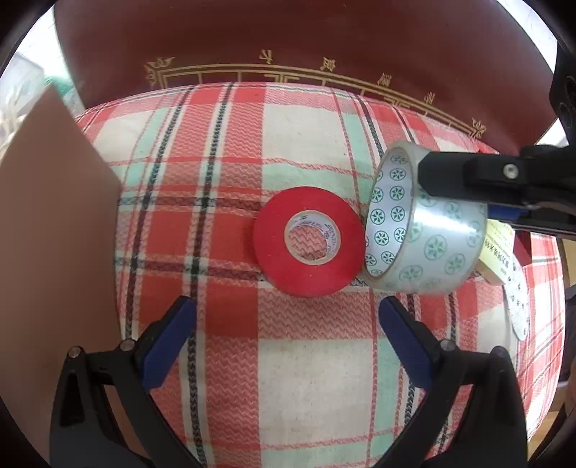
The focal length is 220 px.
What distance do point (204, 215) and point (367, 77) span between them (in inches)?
8.82

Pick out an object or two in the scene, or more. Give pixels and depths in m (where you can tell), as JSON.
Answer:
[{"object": "red tape roll", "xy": [308, 246], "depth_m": 0.141}, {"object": "plaid cloth", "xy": [306, 367], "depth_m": 0.115}, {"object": "dark headboard", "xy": [306, 39]}]

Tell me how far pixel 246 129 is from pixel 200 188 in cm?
7.0

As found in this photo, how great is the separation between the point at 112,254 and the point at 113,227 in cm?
2.1

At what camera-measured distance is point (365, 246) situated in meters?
0.142

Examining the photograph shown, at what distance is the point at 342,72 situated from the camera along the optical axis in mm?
189

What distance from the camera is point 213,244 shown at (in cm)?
13.5

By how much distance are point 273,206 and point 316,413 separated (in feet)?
0.450

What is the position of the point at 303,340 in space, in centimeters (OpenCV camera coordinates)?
(0.9, 6.2, 12.1)

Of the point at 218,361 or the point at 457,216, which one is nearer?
the point at 457,216

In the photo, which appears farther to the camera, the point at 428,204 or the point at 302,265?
the point at 302,265

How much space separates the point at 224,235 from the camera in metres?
0.138

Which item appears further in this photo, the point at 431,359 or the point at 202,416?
the point at 202,416

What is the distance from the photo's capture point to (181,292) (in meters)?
0.122

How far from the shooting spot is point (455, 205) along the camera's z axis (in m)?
0.077

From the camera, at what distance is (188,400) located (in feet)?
0.319

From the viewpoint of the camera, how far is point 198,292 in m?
0.124

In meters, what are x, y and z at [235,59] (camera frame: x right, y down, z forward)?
(-0.056, -0.190, 0.178)
